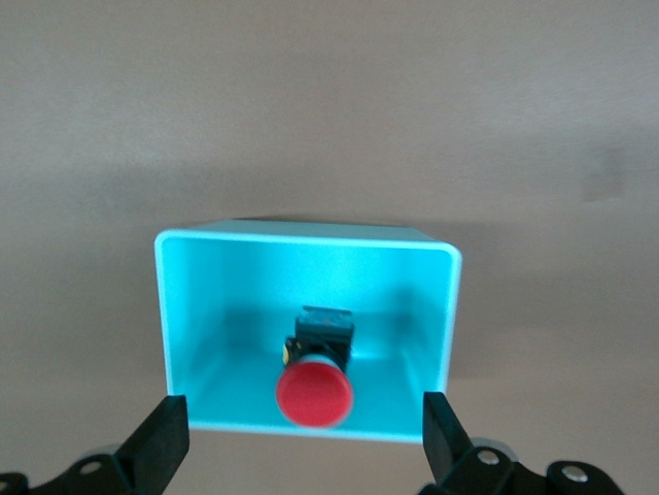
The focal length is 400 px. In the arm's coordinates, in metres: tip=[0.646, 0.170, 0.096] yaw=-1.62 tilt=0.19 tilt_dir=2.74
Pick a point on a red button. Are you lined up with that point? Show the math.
Red button: pixel (314, 393)
Going straight down, the gripper lands at: (316, 360)
Gap right in the picture ≈ -0.001 m
Gap up in the picture ≈ -0.016 m
Picture right, in the arm's axes = (cos(yaw), sin(yaw)) = (cos(-1.62), sin(-1.62)) = (-0.049, -0.999)
Picture up, in the arm's axes = (-sin(yaw), cos(yaw)) = (0.999, -0.049)
Move = gap right * picture right + gap up * picture up = -0.001 * (-0.049, -0.999) + (-0.016) * (0.999, -0.049) = (-0.016, 0.002) m
Target = tip + move = (0.646, 0.170) + (-0.016, 0.002) = (0.630, 0.172) m
Length of the move = sqrt((-0.016)^2 + 0.002^2) = 0.016 m
Lined up (within 0.02 m)? 0.016 < 0.02, so yes
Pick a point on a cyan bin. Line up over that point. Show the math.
Cyan bin: pixel (309, 239)
Going straight down, the gripper lands at: (316, 360)
Gap right in the picture ≈ -0.003 m
Gap up in the picture ≈ 0.058 m
Picture right, in the arm's axes = (cos(yaw), sin(yaw)) = (cos(-1.62), sin(-1.62)) = (-0.049, -0.999)
Picture up, in the arm's axes = (-sin(yaw), cos(yaw)) = (0.999, -0.049)
Move = gap right * picture right + gap up * picture up = -0.003 * (-0.049, -0.999) + 0.058 * (0.999, -0.049) = (0.058, 0.000) m
Target = tip + move = (0.646, 0.170) + (0.058, 0.000) = (0.704, 0.170) m
Length of the move = sqrt(0.058^2 + 0.000^2) = 0.058 m
Lined up to begin with (within 0.02 m)? 0.058 >= 0.02, so no
